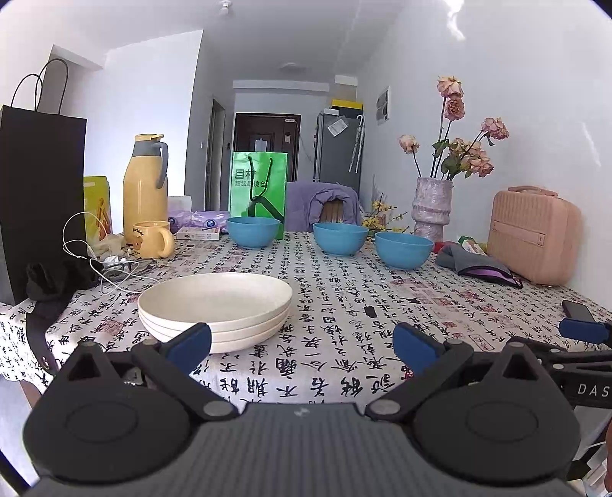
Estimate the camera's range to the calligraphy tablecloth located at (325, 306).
Its depth is about 0.427 metres.
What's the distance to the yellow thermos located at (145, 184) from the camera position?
Close to 0.660 metres.
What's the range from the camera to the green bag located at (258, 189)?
About 0.840 metres from the camera.
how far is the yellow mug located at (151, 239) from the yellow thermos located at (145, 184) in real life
Best guess: 0.194 metres.
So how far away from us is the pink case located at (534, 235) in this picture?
0.552 metres or so.
